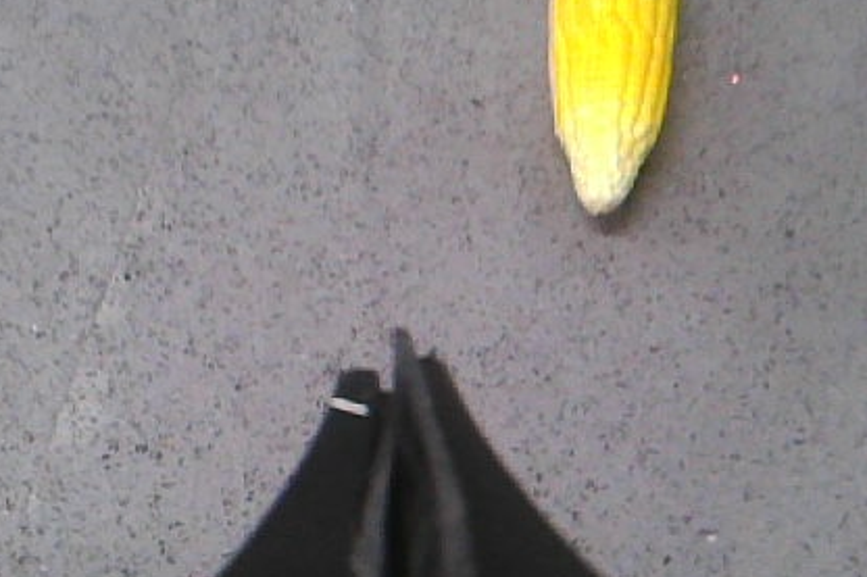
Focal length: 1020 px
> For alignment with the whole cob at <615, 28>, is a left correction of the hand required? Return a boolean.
False
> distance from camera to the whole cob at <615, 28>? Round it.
15 inches.
